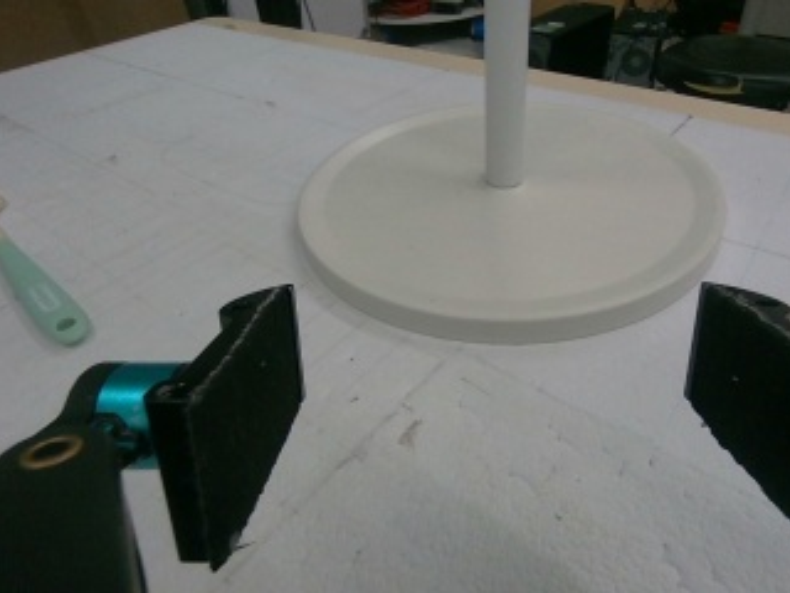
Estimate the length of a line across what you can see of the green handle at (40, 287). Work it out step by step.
Actual size ≈ 1.7 cm
Edges: (23, 305), (51, 278)
Size in the image = √((51 - 23)² + (305 - 278)²) = 39 px
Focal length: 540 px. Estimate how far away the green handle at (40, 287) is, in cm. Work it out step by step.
Distance = focal length × actual size / size in the image = 540 × 1.7 / 39 = 23.5 cm
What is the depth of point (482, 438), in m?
0.169
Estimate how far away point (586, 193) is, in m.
0.257
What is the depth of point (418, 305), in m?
0.204
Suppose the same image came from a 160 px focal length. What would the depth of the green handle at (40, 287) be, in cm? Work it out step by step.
Distance = focal length × actual size / size in the image = 160 × 1.7 / 39 = 7.0 cm
